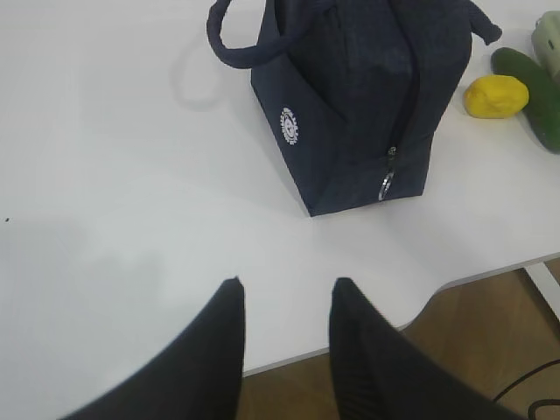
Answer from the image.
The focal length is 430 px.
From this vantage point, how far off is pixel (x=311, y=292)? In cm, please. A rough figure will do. Roughly 40 cm
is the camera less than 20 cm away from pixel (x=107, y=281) No
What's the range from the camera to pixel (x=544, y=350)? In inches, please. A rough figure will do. Roughly 43 in
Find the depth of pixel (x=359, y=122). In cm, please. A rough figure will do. Roughly 34 cm
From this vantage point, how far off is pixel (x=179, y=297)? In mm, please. Roughly 388 mm
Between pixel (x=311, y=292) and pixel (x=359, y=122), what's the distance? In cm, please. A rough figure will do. Roughly 16 cm
